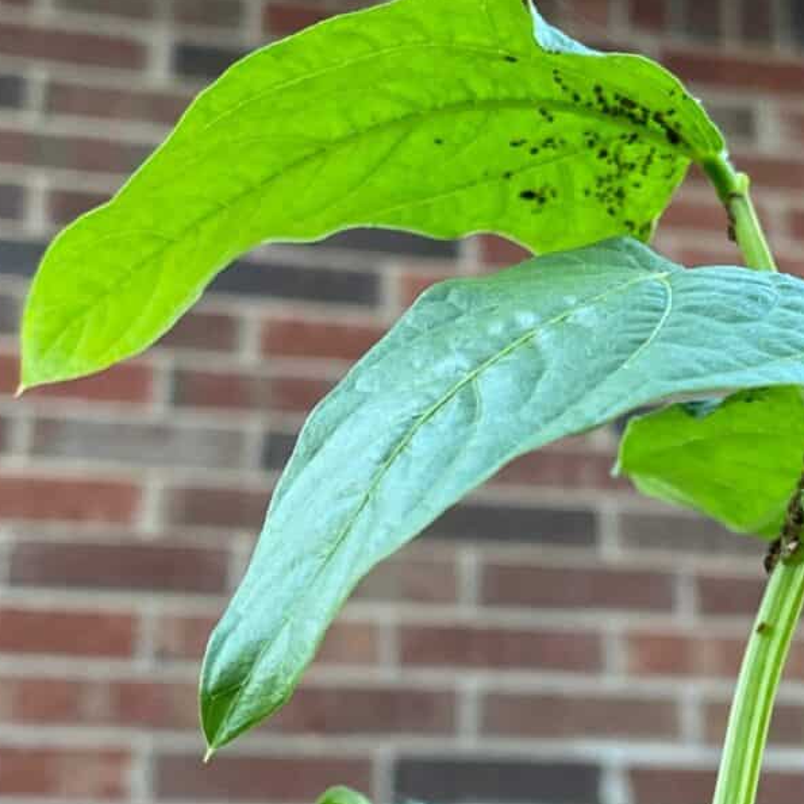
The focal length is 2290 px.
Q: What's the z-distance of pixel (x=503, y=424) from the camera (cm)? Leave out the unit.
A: 61.0
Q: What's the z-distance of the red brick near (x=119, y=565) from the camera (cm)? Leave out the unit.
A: 204.5
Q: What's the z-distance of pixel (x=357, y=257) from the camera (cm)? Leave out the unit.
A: 222.7
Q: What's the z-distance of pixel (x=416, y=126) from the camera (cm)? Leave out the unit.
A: 81.4
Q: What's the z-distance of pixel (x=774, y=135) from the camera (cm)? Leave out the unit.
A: 241.9
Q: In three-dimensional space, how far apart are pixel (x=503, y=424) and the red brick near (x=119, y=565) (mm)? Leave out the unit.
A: 1510
